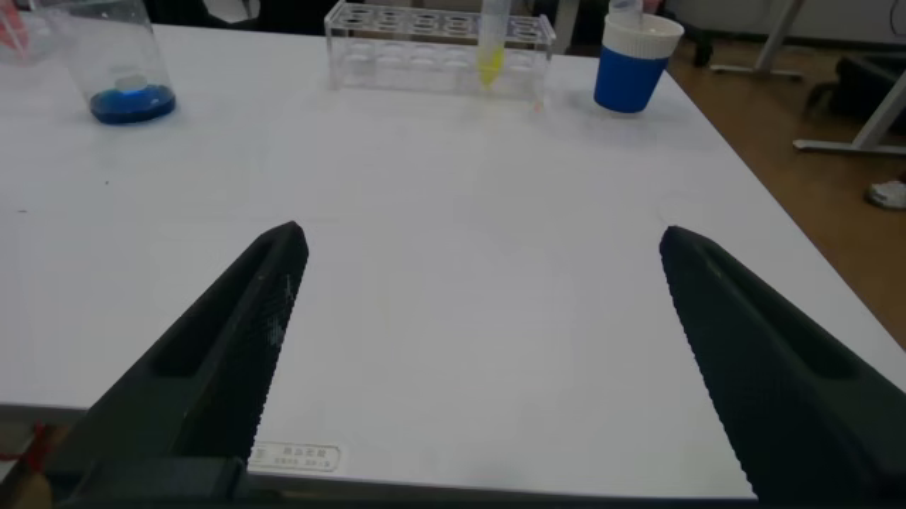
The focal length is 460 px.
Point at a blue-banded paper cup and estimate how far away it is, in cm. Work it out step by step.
Pixel: (637, 50)
Edge pixels: (601, 58), (664, 68)
Size in pixels = √((664 − 601)² + (68 − 58)²) = 64 px
Actual size ≈ 6.3 cm
Distance = focal length × actual size ÷ size in pixels = 460 × 6.3 ÷ 64 = 45.3 cm
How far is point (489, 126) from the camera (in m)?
0.47
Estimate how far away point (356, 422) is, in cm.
22.9
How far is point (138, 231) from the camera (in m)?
0.32
